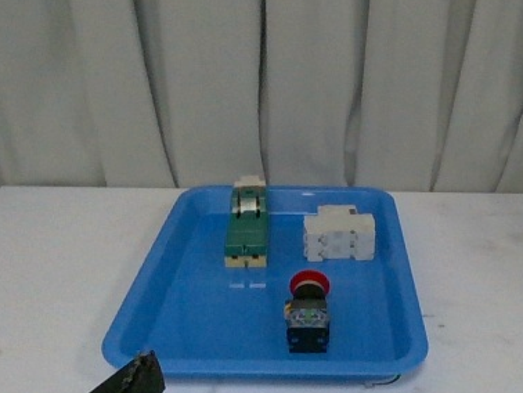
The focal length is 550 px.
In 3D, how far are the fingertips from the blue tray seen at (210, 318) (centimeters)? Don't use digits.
forty-four centimetres
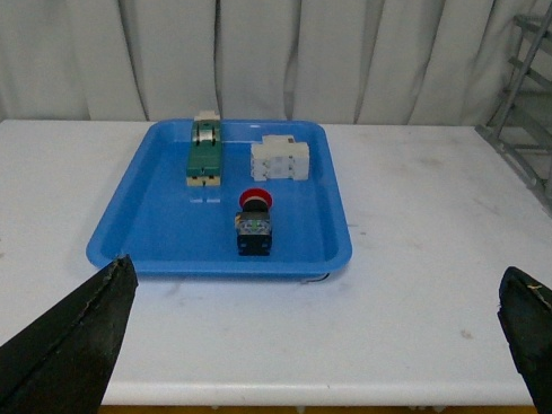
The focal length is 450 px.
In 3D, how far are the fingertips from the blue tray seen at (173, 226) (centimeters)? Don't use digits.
forty-five centimetres
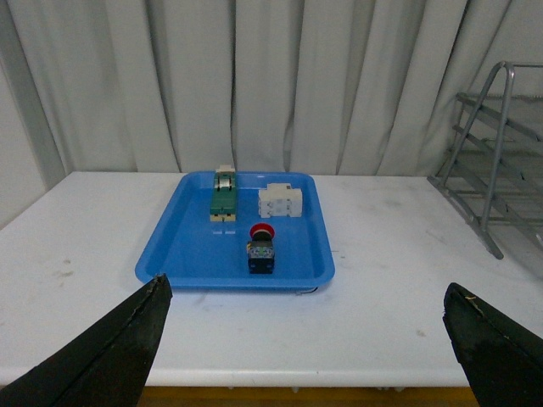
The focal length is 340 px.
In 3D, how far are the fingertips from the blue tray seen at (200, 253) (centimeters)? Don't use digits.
forty-four centimetres
